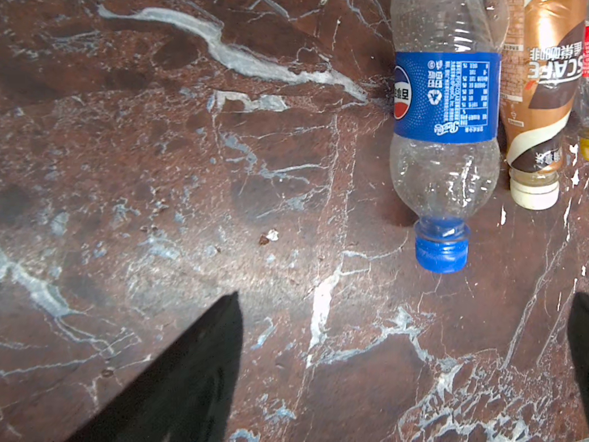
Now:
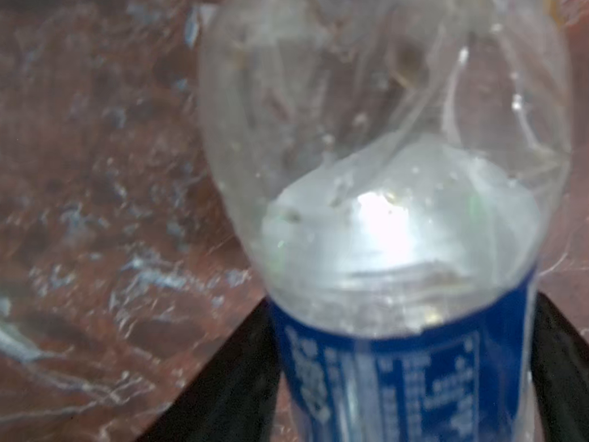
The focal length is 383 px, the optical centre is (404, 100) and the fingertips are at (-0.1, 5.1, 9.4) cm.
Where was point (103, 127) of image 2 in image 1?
[152, 153]
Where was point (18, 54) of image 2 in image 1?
[117, 111]
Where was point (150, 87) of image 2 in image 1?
[183, 131]
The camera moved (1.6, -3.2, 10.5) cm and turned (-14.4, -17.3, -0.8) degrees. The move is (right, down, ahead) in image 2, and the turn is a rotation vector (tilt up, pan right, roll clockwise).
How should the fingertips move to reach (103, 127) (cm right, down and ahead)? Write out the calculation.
In image 1: (152, 153)
Lens distortion: small
Without the rotation = (152, 153) rotated by (14.4, 17.3, 0.8) degrees = (294, 53)
Parallax in x = 294 − 103 = 191 px
Pixels from centre = 294 − 404 = -110 px
Depth = (focal length × move right − pixels from centre × move ahead) ÷ parallax = (383 × 1.6 − (-110) × 10.5) ÷ 191 = (612.8 − (-1155)) ÷ 191 = 1767.8 ÷ 191 = 9.3 cm
Right of the camera = (x − centre x) × depth ÷ focal length = (103 − 404) × 9.3 ÷ 383 = -7.3 cm
Down from the camera = (y − centre y) × depth ÷ focal length = (127 − 100) × 9.3 ÷ 383 = 0.7 cm
From the fingertips = (right, down, depth) − fingertips = (-7.3, 0.7, 9.3) − (-0.1, 5.1, 9.4) = (-7.2, -4.4, -0.1) cm
Between the fingers? no
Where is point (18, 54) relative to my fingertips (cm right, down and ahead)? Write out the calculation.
In image 1: (117, 111)
Lens distortion: small
Without the rotation = (117, 111) rotated by (14.4, 17.3, 0.8) degrees = (264, 16)
Parallax in x = 264 − 18 = 246 px
Pixels from centre = 264 − 404 = -140 px
Depth = (focal length × move right − pixels from centre × move ahead) ÷ parallax = (383 × 1.6 − (-140) × 10.5) ÷ 246 = (612.8 − (-1470)) ÷ 246 = 2082.8 ÷ 246 = 8.5 cm
Right of the camera = (x − centre x) × depth ÷ focal length = (18 − 404) × 8.5 ÷ 383 = -8.6 cm
Down from the camera = (y − centre y) × depth ÷ focal length = (54 − 100) × 8.5 ÷ 383 = -1.0 cm
From the fingertips = (right, down, depth) − fingertips = (-8.6, -1.0, 8.5) − (-0.1, 5.1, 9.4) = (-8.5, -6.1, -0.9) cm
Between the fingers? no
